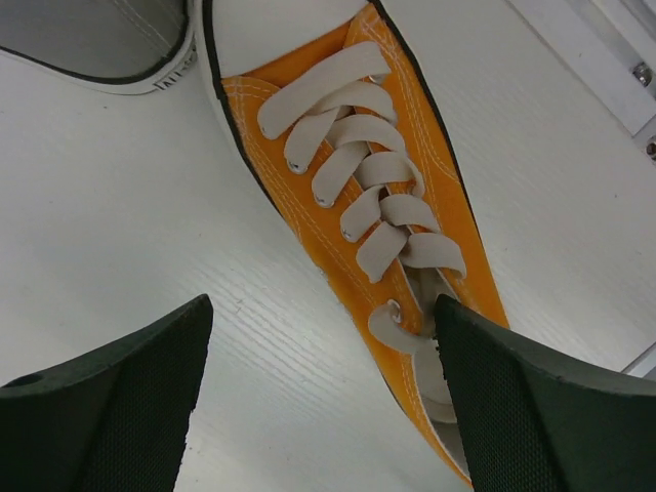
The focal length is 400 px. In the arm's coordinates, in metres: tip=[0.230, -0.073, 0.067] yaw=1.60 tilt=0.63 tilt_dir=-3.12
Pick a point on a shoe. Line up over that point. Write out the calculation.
Shoe: pixel (322, 101)
Going straight down, the gripper lands at: (321, 282)
Gap right in the image ≈ 0.001 m
Gap up in the image ≈ 0.072 m
Image right, in the arm's axes = (cos(yaw), sin(yaw)) = (cos(1.60), sin(1.60)) = (-0.029, 1.000)
Image up, in the arm's axes = (-sin(yaw), cos(yaw)) = (-1.000, -0.029)
Move = gap right × image right + gap up × image up = 0.001 × (-0.029, 1.000) + 0.072 × (-1.000, -0.029) = (-0.072, -0.001) m
New position = tip + move = (0.230, -0.073) + (-0.072, -0.001) = (0.158, -0.074) m
Length of the move = √((-0.072)² + (-0.001)²) = 0.072 m
Lined up already (within 0.02 m)? 0.072 ≥ 0.02, so no
